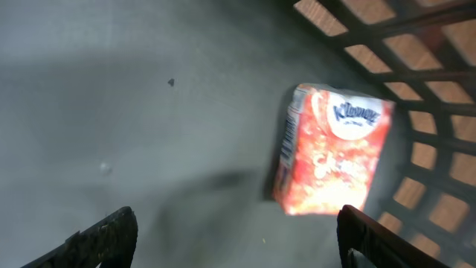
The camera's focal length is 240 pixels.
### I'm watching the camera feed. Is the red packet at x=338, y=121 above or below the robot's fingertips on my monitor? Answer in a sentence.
The red packet at x=338, y=121 appears above the robot's fingertips in the frame.

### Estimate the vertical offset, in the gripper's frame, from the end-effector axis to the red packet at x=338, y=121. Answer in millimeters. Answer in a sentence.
The gripper's vertical error to the red packet at x=338, y=121, expressed in its own frame, is 22 millimetres up.

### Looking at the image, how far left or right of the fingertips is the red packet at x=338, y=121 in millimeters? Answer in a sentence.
In the left-right direction, the red packet is displaced from the claw by 53 millimetres to the right.

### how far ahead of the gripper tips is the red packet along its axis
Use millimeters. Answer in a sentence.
Along where the gripper points, the separation between its tips and the red packet is 48 millimetres.

